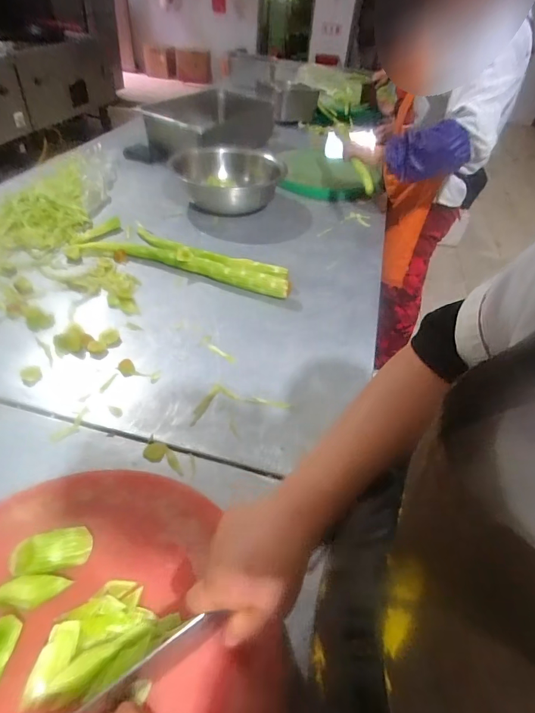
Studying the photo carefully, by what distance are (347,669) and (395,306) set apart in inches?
58.71

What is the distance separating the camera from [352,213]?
1282 mm

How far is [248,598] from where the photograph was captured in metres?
0.314

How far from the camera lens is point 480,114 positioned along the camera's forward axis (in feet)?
3.210

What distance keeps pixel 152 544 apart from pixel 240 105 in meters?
1.807

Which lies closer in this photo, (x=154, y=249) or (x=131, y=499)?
(x=131, y=499)

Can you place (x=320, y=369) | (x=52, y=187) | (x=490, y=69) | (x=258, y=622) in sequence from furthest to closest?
(x=52, y=187), (x=490, y=69), (x=320, y=369), (x=258, y=622)

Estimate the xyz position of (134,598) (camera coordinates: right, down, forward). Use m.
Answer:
(-0.137, 0.250, 0.409)

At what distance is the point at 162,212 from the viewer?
3.873 ft

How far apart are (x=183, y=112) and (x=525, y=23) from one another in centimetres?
133.4

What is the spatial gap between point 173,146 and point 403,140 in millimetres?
782

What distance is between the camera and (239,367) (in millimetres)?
713

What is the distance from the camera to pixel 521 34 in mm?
921

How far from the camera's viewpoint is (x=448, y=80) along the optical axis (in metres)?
0.939

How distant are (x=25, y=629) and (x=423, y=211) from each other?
4.696 ft

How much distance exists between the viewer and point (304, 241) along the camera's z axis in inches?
44.07

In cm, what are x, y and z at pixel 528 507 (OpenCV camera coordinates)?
(11.1, 6.5, 16.9)

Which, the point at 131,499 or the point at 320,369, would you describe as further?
the point at 320,369

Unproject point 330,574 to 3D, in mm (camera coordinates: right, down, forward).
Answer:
(46, 159, 289)

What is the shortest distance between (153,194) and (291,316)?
69.6 cm

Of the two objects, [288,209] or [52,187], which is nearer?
[52,187]

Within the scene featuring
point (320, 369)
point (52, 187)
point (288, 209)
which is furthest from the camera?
point (288, 209)

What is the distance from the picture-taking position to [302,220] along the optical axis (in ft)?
4.068
